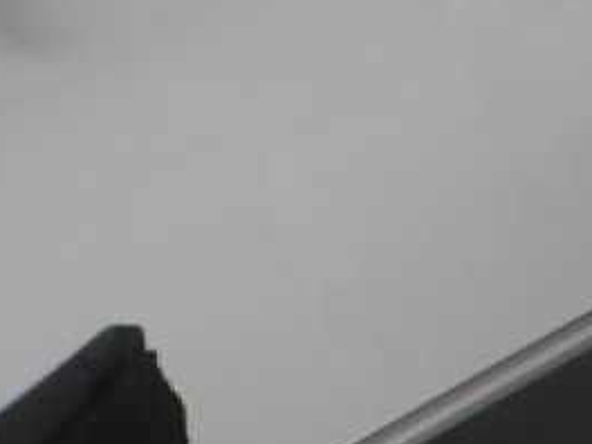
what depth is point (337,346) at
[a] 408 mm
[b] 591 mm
[a] 408 mm
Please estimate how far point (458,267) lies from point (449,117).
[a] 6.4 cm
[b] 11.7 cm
[a] 6.4 cm
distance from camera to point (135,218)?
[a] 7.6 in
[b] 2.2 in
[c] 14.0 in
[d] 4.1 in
[c] 14.0 in
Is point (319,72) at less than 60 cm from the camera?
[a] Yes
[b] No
[a] Yes
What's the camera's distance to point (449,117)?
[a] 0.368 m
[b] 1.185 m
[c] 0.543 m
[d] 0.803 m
[a] 0.368 m
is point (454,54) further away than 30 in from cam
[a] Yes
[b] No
[b] No
